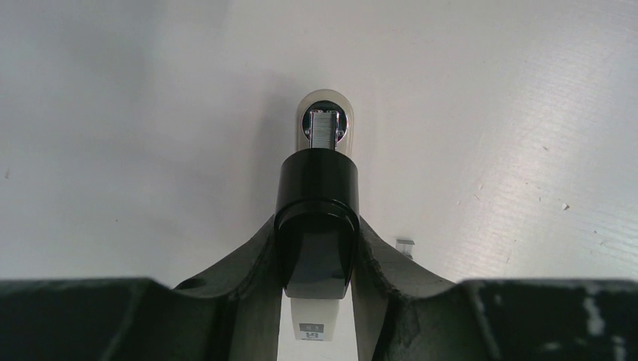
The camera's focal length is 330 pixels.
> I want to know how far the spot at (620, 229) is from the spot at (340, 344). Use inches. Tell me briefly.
Approximately 9.1 inches.
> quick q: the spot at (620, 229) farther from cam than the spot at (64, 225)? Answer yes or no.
no
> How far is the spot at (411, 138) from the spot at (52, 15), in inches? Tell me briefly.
approx 12.1 inches
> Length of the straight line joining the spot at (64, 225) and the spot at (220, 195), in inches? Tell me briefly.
Roughly 6.2 inches.
